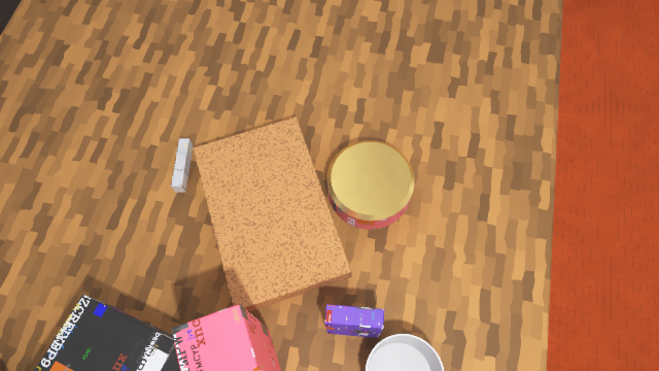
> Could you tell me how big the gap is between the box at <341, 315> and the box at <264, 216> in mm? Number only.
28
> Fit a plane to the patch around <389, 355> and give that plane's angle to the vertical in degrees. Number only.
90
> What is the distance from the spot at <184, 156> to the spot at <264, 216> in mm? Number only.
112
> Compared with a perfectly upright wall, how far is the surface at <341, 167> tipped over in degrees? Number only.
90
